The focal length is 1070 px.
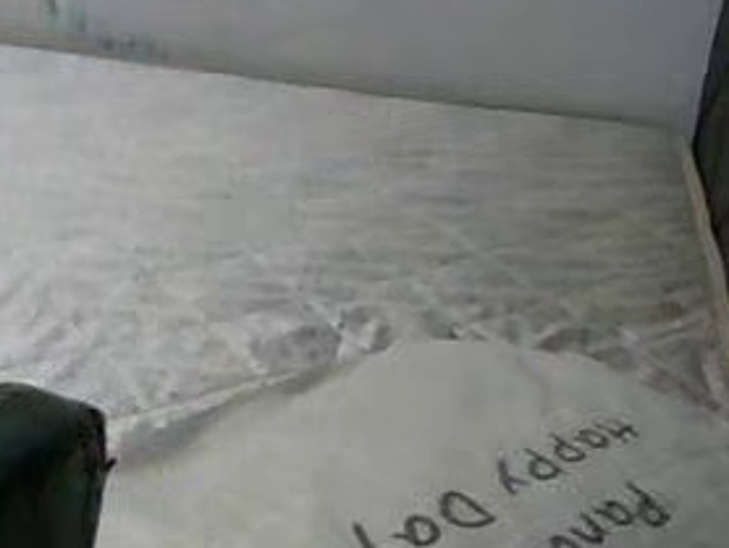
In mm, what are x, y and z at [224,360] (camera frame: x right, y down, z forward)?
(-103, 64, 786)

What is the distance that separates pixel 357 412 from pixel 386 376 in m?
0.055

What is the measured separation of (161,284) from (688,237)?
1.592ft

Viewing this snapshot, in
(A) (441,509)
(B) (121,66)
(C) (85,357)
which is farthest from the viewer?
(B) (121,66)

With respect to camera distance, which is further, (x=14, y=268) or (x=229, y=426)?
(x=14, y=268)

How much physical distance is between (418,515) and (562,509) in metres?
0.058

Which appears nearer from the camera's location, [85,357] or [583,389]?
[583,389]

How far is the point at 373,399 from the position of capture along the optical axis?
503 millimetres

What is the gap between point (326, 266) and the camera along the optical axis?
923mm

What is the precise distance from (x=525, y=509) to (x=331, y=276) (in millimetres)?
512

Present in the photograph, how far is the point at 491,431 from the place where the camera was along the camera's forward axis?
0.458m

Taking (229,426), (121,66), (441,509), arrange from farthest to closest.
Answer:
(121,66) > (229,426) > (441,509)

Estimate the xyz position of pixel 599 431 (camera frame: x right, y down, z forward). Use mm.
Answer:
(103, 69, 467)

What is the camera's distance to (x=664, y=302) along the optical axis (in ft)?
2.946

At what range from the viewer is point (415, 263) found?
937mm

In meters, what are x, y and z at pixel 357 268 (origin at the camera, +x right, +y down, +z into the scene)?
(-0.005, -0.003, 0.922)

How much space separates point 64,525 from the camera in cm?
9.2

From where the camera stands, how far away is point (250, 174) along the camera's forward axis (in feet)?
3.545

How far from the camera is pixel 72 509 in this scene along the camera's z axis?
93 mm

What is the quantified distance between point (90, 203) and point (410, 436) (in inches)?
24.55

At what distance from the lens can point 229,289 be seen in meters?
0.877

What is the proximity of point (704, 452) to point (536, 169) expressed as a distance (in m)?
0.682
